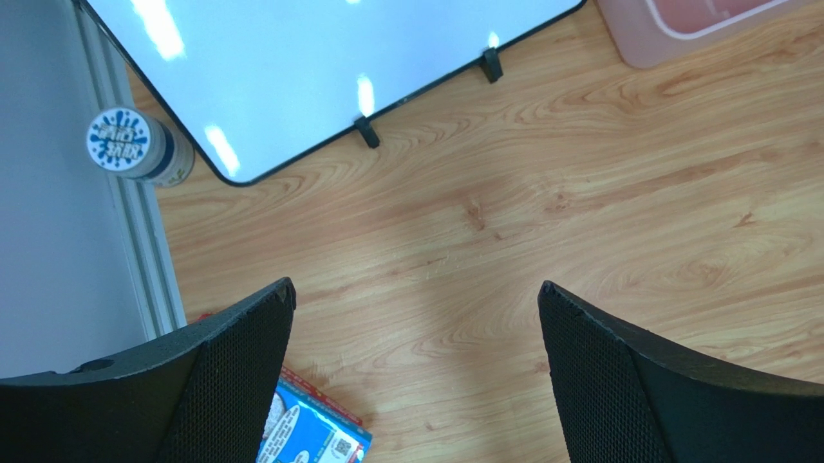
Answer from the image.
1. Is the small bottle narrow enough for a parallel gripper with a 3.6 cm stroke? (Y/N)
N
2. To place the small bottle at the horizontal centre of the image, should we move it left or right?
right
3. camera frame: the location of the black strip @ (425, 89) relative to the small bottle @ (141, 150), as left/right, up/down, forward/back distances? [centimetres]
right: 25.9, then up: 6.9, then forward: 4.1
